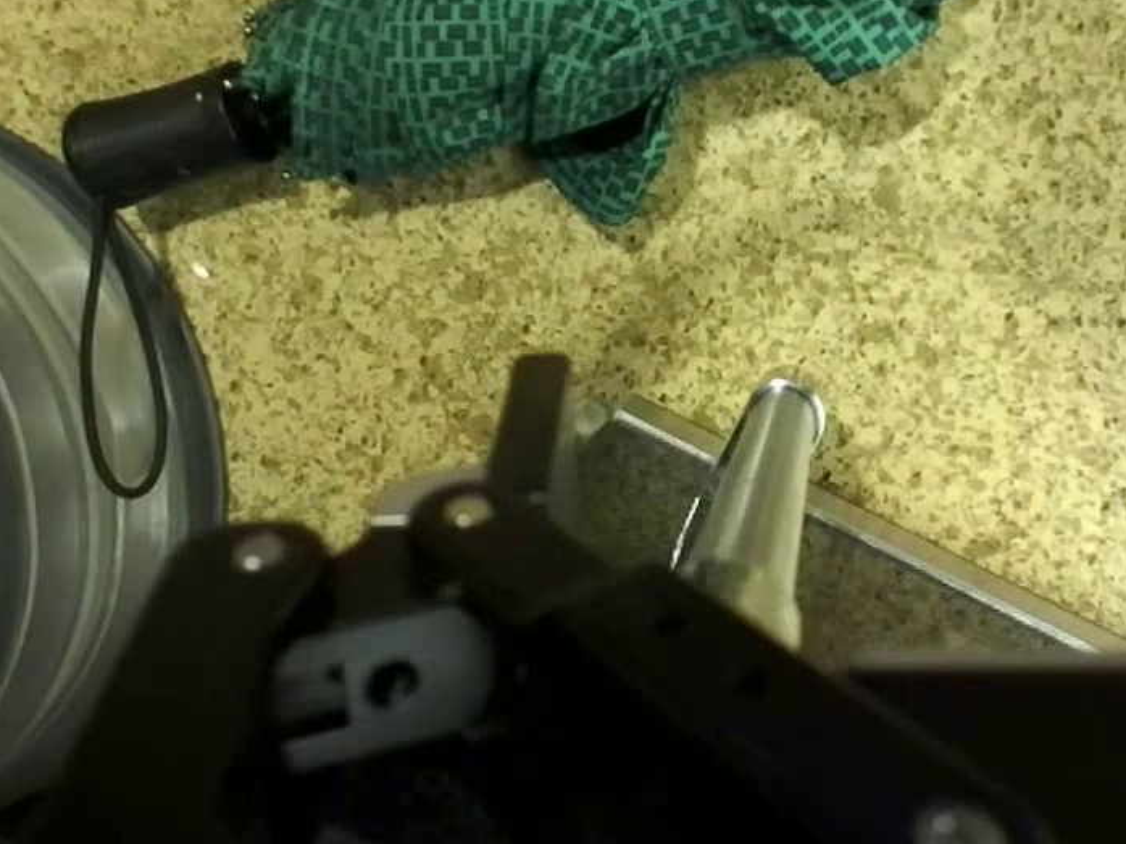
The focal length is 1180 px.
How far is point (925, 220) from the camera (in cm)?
36.9
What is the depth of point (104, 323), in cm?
37.7
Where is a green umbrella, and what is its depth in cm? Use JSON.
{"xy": [475, 37], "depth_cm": 32.5}
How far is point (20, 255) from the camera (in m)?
0.372
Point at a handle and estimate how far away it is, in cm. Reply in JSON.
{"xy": [160, 133], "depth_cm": 36.3}
